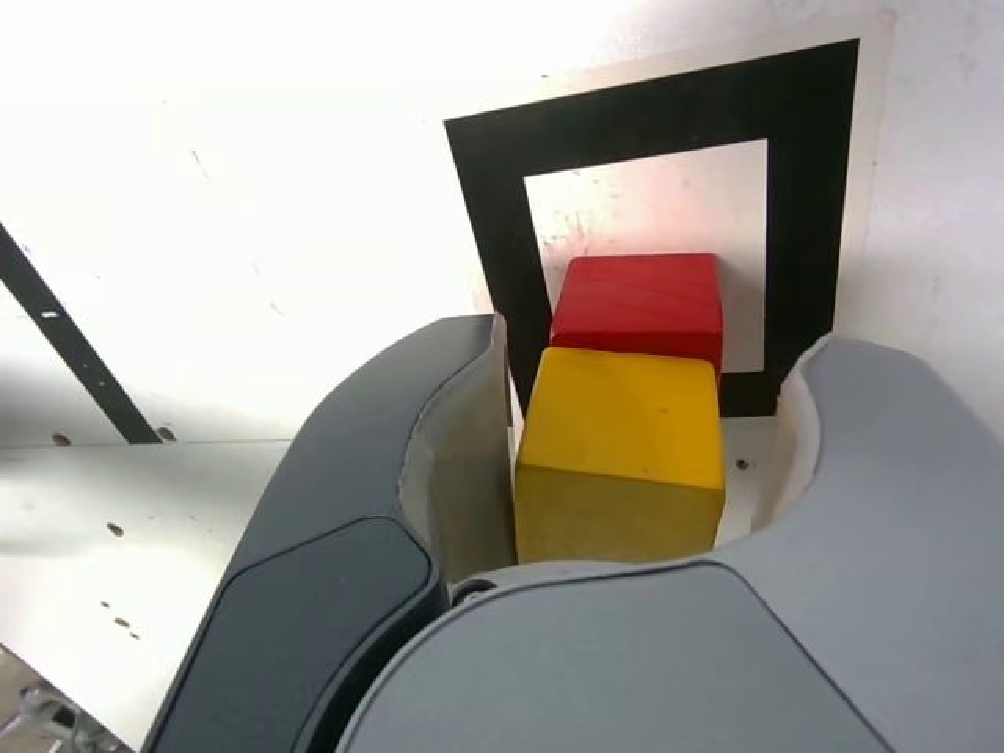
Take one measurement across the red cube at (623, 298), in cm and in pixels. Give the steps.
Real size ~ 4.1 cm
Edge pixels: (563, 287), (723, 316)
Size in the image = sqrt((723 - 563)**2 + (316 - 287)**2) = 163 px
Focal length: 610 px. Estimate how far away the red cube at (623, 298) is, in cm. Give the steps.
Distance from the camera = focal length * real size / size in the image = 610 * 4.1 / 163 = 15.3 cm
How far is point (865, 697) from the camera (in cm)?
5.0
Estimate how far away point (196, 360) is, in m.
0.236
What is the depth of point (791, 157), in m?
0.148
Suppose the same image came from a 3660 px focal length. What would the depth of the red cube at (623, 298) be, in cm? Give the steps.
Distance from the camera = focal length * real size / size in the image = 3660 * 4.1 / 163 = 92.1 cm
